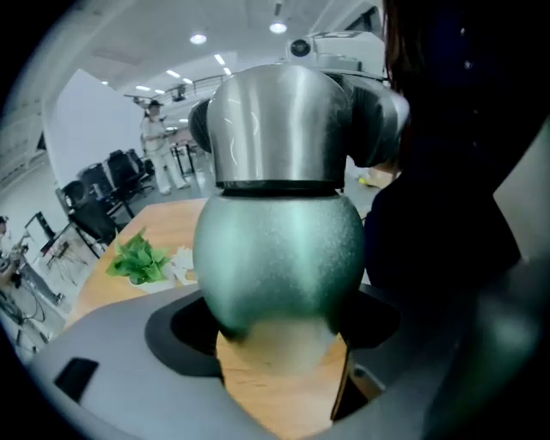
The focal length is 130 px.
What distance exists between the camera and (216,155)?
0.050 m

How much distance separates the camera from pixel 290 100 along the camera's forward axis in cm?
3.5

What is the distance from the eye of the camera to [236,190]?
0.050 metres

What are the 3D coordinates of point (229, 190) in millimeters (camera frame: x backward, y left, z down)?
(-52, 19, -12)

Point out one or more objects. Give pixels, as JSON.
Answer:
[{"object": "steel lid", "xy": [279, 121]}]

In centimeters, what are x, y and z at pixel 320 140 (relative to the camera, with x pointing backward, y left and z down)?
(-4.2, -1.6, -2.9)

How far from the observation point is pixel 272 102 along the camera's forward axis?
0.035 metres

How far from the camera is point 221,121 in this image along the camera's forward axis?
42 mm

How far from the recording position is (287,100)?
0.035 m

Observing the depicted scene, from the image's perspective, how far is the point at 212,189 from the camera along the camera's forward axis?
2269mm

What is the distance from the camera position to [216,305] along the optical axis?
49 millimetres
